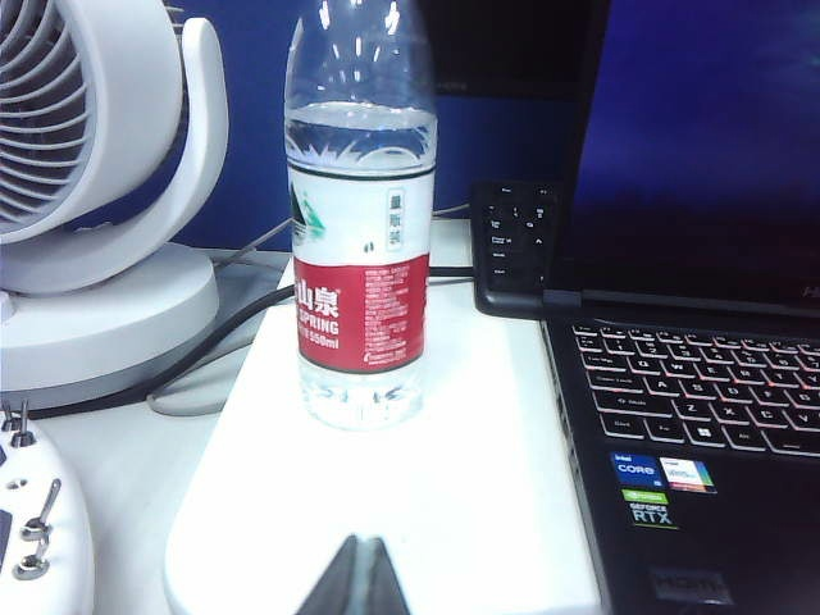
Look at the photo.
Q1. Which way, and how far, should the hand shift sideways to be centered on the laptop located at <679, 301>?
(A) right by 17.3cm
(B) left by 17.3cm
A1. A

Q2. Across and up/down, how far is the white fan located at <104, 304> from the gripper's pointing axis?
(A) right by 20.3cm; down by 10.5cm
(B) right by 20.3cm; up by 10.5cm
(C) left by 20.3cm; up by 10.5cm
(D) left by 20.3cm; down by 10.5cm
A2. D

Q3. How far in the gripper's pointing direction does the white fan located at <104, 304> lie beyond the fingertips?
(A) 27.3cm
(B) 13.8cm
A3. A

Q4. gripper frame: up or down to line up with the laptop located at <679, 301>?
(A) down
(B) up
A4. A

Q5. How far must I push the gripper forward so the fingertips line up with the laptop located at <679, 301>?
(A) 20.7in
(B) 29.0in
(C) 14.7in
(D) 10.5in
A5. D

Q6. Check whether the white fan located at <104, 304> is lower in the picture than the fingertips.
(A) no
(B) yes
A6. A

